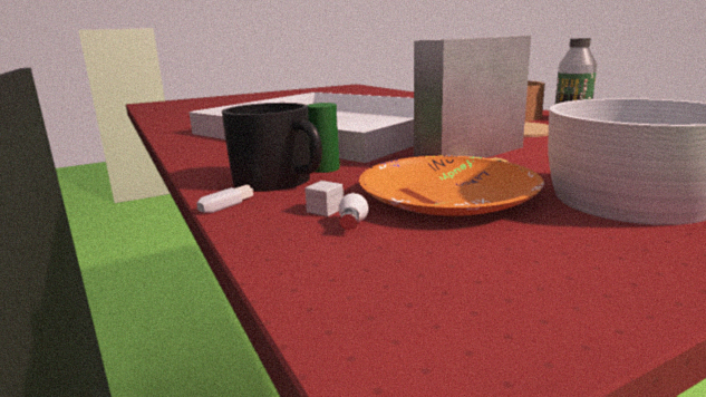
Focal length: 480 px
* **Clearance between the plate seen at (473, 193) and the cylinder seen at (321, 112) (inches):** 2.7 in
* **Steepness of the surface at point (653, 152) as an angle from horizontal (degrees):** 88°
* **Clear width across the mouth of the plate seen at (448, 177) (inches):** 5.9 in
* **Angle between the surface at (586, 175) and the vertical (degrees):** 9°
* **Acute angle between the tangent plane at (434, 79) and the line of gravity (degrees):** 0°
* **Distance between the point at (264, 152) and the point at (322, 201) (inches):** 3.8 in
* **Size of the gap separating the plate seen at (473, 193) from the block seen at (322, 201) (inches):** 0.7 in
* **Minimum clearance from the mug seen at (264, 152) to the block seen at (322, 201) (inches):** 1.6 in
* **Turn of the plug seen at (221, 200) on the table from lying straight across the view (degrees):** 51°
